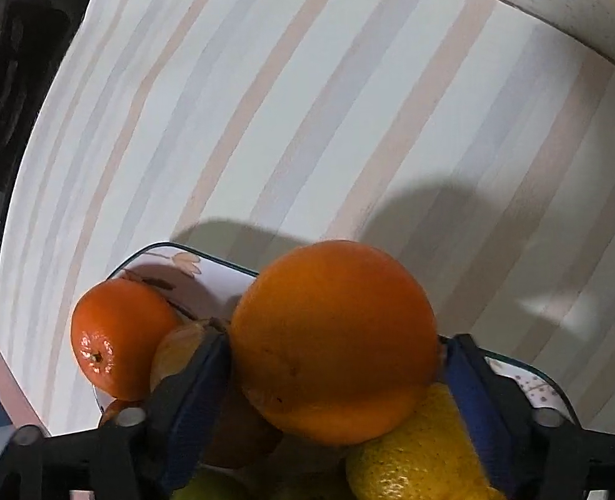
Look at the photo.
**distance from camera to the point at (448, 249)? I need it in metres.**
0.16m.

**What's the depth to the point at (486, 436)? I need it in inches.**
Close to 3in.

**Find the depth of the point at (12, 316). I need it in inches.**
It's roughly 12in from the lens.

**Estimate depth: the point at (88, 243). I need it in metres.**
About 0.25m.

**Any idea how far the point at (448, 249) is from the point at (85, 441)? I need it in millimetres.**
Looks like 148mm.

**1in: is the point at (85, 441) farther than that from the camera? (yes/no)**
Yes

